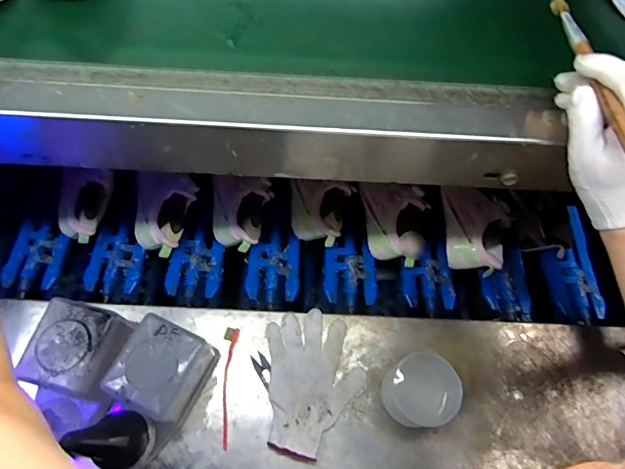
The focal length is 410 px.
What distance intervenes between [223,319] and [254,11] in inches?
17.68

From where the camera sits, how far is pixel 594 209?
356mm

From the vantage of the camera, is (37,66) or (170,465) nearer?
(37,66)

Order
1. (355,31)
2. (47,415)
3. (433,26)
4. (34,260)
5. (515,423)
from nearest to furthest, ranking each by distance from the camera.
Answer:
(355,31)
(433,26)
(47,415)
(515,423)
(34,260)

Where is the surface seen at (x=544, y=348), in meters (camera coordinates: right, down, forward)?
(0.378, 0.186, 0.673)

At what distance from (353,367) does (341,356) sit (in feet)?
0.08

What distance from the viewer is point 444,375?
1.880ft

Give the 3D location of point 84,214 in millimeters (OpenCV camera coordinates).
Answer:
(-394, -34, 691)

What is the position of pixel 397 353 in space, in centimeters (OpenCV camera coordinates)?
(13.5, 18.9, 65.1)

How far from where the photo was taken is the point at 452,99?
0.39 m

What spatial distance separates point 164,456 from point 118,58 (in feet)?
1.69

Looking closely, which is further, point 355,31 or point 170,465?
point 170,465

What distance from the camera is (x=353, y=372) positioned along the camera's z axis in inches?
24.88

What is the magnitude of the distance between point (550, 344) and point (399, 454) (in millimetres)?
309

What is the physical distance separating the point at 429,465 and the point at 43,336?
568 millimetres

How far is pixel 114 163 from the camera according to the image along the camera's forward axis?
15.60 inches

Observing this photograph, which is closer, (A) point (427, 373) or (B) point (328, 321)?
(A) point (427, 373)

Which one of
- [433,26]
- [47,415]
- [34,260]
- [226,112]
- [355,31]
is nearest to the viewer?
[226,112]

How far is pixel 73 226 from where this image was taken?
70.4cm

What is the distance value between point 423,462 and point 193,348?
37.1cm

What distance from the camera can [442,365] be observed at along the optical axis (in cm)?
57.6

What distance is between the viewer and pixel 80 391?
1.674 feet

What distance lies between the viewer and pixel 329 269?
0.74 metres
